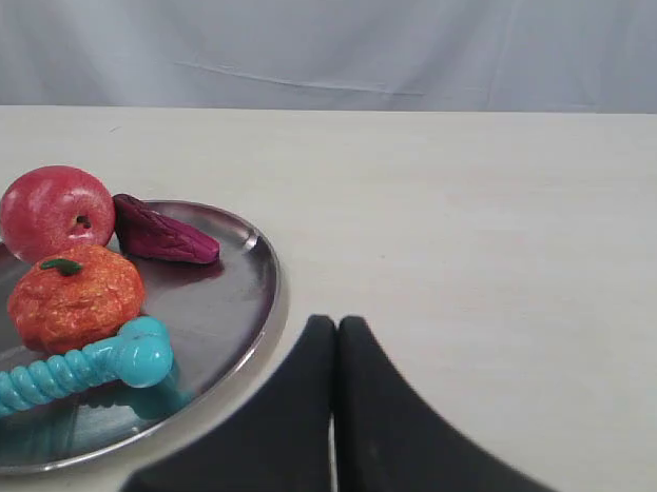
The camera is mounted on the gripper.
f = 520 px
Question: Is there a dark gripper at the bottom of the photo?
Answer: Yes, a dark gripper reaches up from the bottom edge.

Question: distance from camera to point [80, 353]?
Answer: ~32.5 centimeters

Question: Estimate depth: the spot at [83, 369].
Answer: ~31.9 centimeters

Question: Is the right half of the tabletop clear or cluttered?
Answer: The right half of the tabletop is clear, apart from the dark gripper at the bottom.

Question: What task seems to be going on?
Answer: It looks like a gripper is being used to pick up or place items around a round metal tray, though it isn't holding anything yet.

